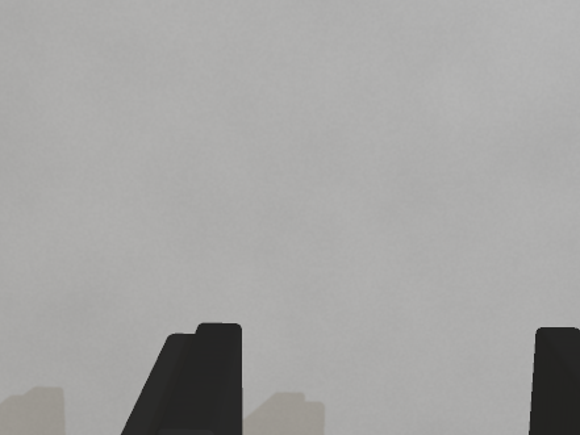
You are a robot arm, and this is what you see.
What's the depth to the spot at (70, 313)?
Around 17.8 centimeters.
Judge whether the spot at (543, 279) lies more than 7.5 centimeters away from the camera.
yes
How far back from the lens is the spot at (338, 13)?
That's 16.3 centimeters.
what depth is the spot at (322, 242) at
17.5 centimeters or so.
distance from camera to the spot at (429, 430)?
Its depth is about 18.7 centimeters.
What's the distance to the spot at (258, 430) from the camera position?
Approximately 18.6 centimeters.
